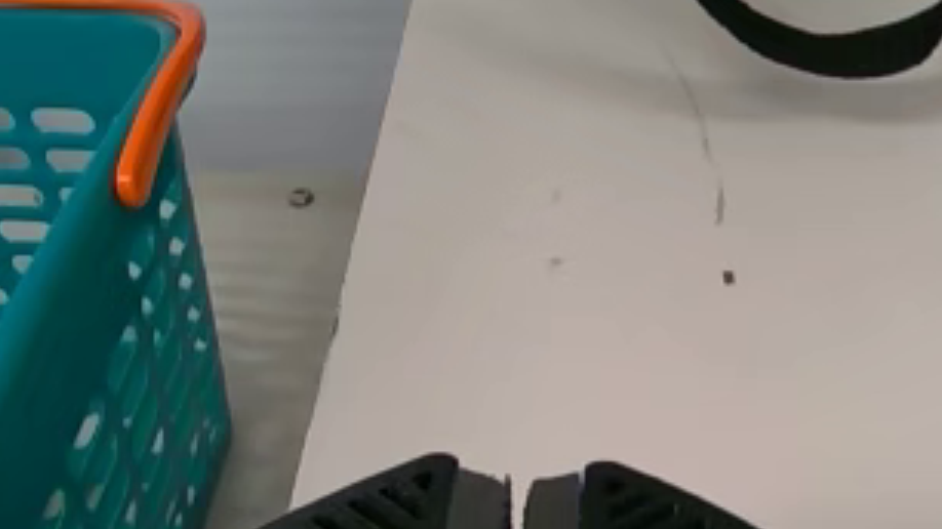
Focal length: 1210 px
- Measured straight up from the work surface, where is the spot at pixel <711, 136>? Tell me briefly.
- It's 0.0 centimeters up.
